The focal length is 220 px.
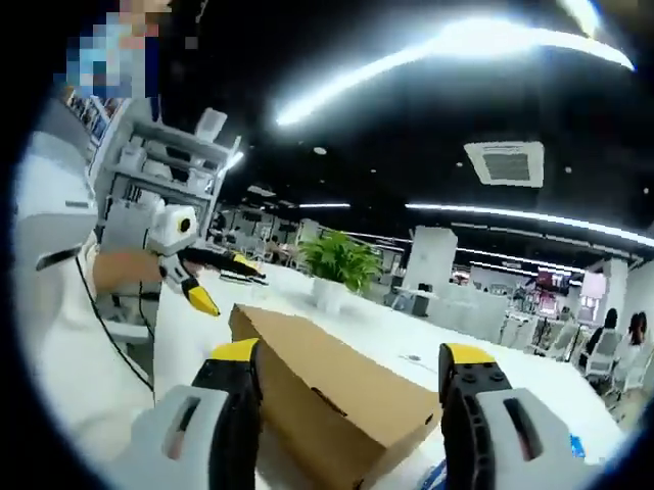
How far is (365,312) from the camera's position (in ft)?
3.30

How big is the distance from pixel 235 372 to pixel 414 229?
5772mm

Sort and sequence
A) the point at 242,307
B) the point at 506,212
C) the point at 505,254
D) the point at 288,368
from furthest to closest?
the point at 505,254 → the point at 506,212 → the point at 242,307 → the point at 288,368

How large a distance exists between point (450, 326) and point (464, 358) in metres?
1.20

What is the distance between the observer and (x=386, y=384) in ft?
0.67

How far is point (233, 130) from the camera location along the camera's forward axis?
291.5 centimetres

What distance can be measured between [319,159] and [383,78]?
7.147 feet

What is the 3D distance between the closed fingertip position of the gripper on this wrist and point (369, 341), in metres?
0.54

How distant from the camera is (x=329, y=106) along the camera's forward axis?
2.17 metres

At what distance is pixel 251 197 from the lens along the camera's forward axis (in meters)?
5.46

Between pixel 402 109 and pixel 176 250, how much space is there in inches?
95.03

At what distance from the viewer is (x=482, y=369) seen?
64mm

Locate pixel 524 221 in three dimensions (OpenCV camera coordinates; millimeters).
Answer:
(3783, -576, 3287)

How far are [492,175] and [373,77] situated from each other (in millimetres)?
1876

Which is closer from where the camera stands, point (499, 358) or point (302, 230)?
point (499, 358)

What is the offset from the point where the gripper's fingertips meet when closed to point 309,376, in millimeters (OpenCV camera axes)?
(-44, 64, 47)

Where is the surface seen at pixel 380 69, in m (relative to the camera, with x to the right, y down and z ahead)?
(0.336, -1.622, 1.429)

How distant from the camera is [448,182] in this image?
304.9 centimetres

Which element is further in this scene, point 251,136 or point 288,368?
point 251,136

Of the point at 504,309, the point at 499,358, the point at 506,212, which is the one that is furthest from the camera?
the point at 506,212

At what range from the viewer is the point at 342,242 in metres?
0.86

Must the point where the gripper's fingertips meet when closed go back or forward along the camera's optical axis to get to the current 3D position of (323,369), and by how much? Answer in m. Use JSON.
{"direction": "forward", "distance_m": 0.074}

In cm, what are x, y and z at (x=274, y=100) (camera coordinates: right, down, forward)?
(-87.5, -187.6, 214.9)

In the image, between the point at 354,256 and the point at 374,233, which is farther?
the point at 374,233

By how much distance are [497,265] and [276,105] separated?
6.04 metres

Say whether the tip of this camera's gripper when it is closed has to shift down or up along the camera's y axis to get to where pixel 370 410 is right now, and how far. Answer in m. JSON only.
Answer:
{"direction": "down", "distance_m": 0.081}

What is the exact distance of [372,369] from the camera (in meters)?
0.24
